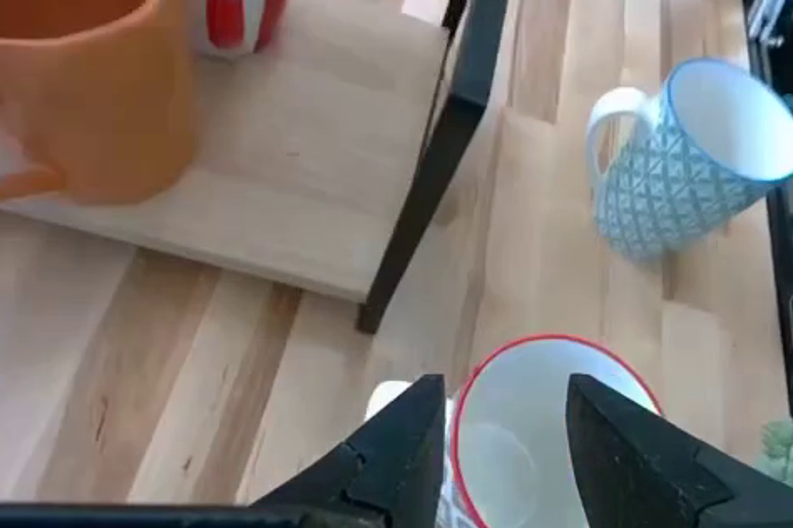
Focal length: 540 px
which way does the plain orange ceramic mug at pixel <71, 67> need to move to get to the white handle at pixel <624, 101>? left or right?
right
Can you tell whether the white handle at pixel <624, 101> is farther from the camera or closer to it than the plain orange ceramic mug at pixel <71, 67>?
farther
